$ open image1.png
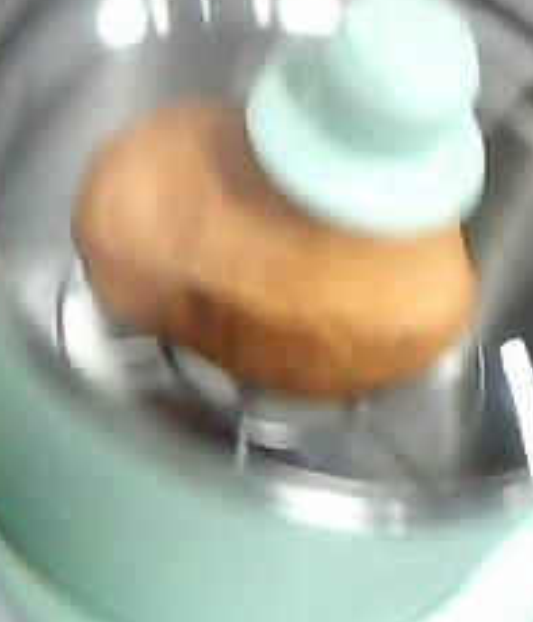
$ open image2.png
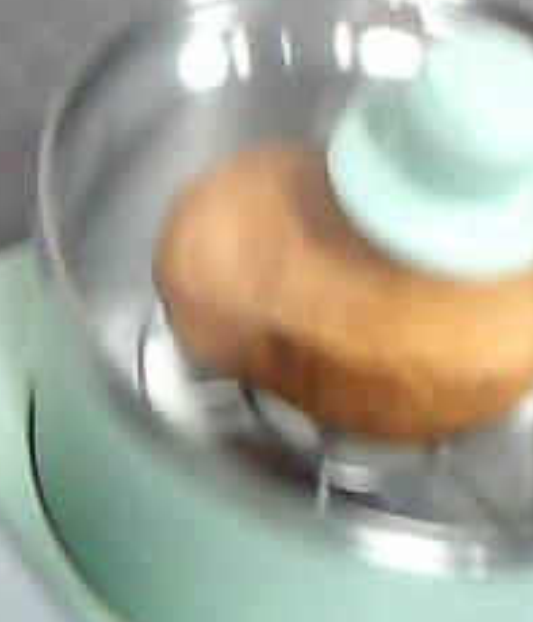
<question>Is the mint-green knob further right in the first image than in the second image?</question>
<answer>no</answer>
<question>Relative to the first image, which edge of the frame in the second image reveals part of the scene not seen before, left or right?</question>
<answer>left</answer>
